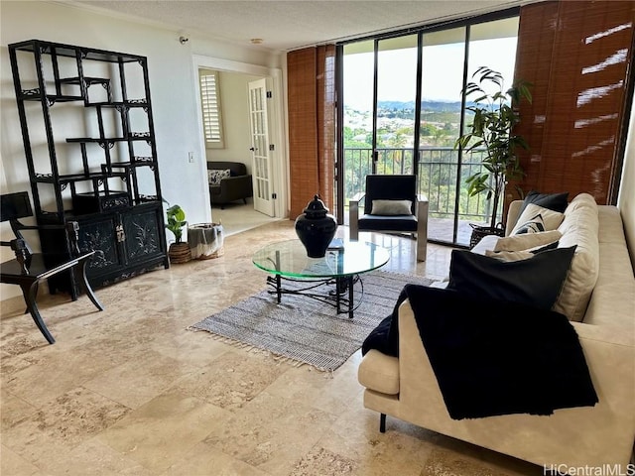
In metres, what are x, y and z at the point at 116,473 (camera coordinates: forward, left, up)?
(1.68, 0.79, -0.93)

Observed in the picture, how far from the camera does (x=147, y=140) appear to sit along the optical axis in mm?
3865

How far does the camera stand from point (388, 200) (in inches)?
178

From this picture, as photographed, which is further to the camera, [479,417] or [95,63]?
[95,63]

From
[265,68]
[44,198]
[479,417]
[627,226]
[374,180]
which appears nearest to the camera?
[479,417]

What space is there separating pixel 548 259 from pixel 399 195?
10.4 feet

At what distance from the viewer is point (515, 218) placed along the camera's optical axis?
3.57 m

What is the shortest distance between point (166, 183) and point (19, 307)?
1.81m

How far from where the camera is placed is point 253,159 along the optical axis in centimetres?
654

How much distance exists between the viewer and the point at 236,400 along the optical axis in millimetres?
2121

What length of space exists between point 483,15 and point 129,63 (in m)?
3.40

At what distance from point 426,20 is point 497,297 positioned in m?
3.64

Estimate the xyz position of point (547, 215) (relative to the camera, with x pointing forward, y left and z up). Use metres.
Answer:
(2.68, -1.45, 0.14)

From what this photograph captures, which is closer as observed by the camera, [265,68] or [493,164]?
[493,164]

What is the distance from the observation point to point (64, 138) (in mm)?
3615

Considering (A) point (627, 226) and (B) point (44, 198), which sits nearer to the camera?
(A) point (627, 226)

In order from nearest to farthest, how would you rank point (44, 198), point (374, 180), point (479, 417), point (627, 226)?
point (479, 417)
point (627, 226)
point (44, 198)
point (374, 180)

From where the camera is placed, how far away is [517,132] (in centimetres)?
399

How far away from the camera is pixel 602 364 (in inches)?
51.8

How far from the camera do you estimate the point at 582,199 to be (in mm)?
2758

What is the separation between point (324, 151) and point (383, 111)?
36.4 inches

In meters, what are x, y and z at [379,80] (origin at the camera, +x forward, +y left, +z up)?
(5.02, -0.73, 1.86)

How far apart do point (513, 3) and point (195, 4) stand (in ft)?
9.02
